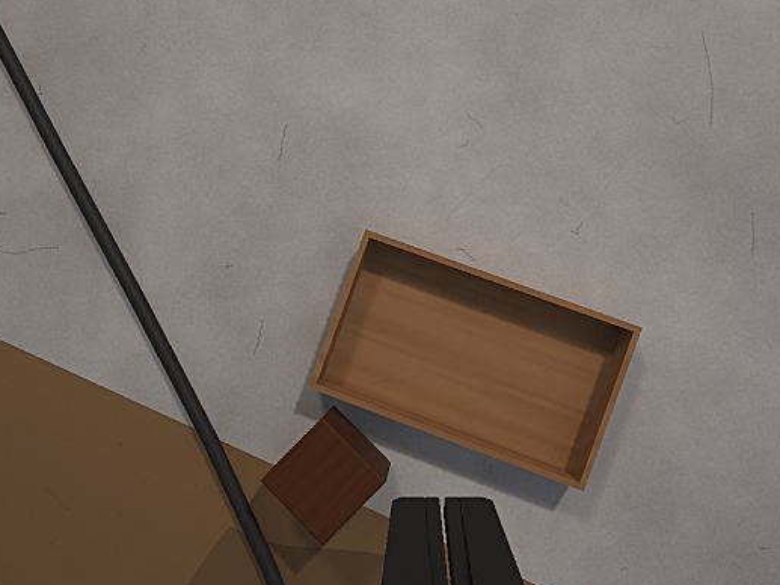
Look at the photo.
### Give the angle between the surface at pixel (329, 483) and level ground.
approximately 0°

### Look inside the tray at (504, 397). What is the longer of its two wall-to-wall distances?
approximately 8.2 cm

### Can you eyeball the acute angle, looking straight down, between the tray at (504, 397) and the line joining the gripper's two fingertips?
approximately 20°

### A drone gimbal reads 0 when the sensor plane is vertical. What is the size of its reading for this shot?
approximately 87°

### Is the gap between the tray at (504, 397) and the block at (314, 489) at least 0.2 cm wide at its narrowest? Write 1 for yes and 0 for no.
1

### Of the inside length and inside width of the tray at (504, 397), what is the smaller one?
approximately 4.7 cm

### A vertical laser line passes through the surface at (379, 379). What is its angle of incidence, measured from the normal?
approximately 0°

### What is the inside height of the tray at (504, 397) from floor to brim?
approximately 1.3 cm

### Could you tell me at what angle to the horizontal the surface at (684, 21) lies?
approximately 0°

